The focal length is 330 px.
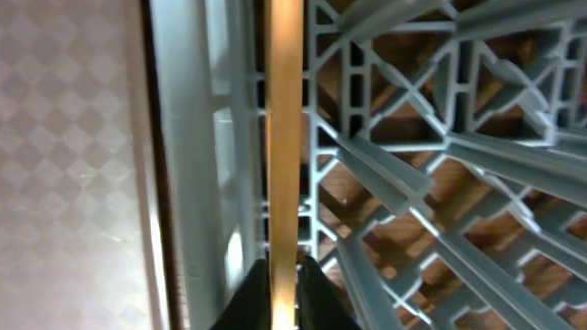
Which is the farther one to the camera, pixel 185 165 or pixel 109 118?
pixel 109 118

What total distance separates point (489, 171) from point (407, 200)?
0.069m

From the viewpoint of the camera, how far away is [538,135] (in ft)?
0.550

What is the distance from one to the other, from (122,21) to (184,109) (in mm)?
114

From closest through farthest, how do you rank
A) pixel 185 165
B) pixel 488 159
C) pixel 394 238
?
pixel 185 165 → pixel 488 159 → pixel 394 238

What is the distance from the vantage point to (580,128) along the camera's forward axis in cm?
16.1

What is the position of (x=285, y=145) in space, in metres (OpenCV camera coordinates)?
(-0.002, -0.005, 0.078)

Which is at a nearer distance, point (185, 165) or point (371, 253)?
point (185, 165)

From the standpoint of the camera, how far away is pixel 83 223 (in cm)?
17.4

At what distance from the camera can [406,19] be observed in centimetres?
9.3

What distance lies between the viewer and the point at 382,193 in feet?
0.325

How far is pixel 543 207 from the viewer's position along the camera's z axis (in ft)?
0.618

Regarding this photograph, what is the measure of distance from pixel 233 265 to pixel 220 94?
56 millimetres

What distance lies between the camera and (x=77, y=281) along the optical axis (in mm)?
182

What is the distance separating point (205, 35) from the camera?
71 millimetres

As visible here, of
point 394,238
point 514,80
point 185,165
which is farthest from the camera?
point 394,238

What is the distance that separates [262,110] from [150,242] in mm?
98

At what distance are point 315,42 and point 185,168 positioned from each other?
99mm

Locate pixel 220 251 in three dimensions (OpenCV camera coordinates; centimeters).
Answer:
(-1.9, 2.2, 8.3)

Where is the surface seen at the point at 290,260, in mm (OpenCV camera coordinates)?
(-1, 25, 86)

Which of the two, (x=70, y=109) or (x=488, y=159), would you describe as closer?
(x=488, y=159)

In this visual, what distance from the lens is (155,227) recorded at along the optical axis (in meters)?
0.177

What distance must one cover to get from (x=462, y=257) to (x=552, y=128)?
7.6 cm
